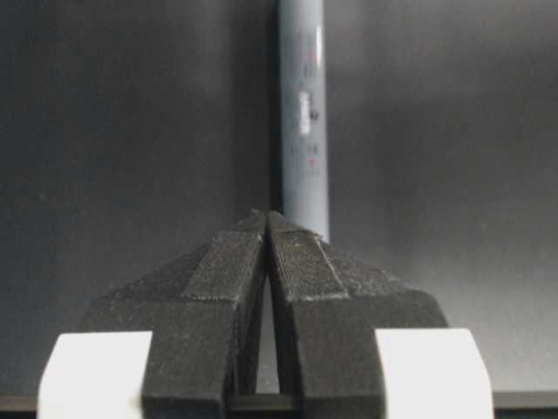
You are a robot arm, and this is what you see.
1. What distance is the point at column 203, row 70 from the camera at, in centimetres? A rough figure will do. Spell it out.
Twenty-eight centimetres.
2. How far is the point at column 544, row 225 from where the picture was taken, in centimetres? A rough figure will do. Spell it out.
Twenty-seven centimetres.
3. If I'm looking through this camera, how far away is the point at column 472, row 277, in centimetres? A rough figure will do. Spell it out.
Twenty-seven centimetres.
4. What's the depth to the point at column 547, row 265, in centimetres? A rough figure will do. Spell it out.
Twenty-seven centimetres.
